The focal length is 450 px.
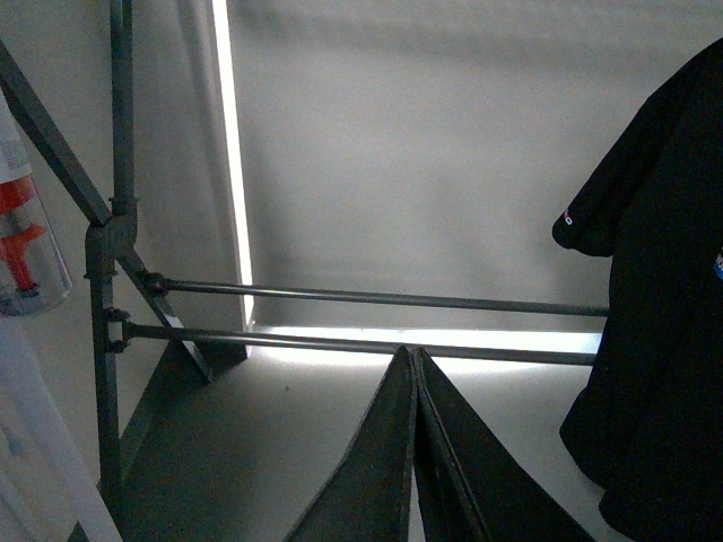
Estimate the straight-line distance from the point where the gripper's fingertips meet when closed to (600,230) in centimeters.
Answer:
81.2

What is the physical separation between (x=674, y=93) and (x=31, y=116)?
91.8 cm

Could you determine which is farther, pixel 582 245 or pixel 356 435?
pixel 582 245

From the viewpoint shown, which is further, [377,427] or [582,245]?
[582,245]

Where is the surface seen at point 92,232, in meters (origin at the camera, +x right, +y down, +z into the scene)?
(-0.497, -0.084, 0.826)

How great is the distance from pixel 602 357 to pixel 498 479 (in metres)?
0.84

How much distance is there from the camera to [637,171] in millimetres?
709

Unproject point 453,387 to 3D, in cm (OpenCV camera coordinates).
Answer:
(1.7, 2.1, 8.5)

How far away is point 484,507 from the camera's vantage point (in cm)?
6.0

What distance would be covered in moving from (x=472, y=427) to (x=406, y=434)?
11 millimetres

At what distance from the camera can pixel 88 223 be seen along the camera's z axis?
90.3 cm

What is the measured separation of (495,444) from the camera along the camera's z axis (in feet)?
0.23

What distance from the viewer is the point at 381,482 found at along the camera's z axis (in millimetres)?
63

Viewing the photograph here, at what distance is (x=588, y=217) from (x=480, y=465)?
2.693ft

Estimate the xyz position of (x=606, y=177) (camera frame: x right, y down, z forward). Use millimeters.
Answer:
(404, -164, 738)

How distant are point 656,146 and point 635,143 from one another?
2.9cm

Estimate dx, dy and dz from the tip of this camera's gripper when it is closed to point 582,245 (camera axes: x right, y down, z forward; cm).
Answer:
(39.7, -7.7, 72.4)

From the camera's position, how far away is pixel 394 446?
0.07 meters

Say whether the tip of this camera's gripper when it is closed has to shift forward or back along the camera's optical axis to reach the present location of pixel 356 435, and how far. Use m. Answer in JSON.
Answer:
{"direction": "back", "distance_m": 0.030}

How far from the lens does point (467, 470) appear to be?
6.6 centimetres

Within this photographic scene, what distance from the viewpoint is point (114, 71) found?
839 millimetres

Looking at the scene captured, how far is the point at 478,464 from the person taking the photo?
0.07 meters

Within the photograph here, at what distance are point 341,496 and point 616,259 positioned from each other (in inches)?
30.28
